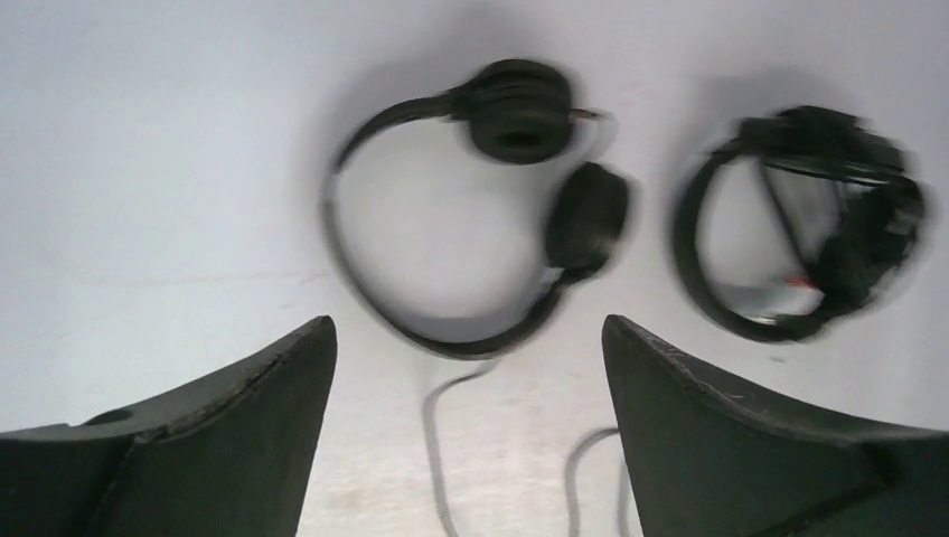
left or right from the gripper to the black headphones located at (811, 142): Right.
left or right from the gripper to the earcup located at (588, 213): Right.
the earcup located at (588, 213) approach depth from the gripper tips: 11.1 centimetres.
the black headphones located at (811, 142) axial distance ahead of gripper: 18.6 centimetres.
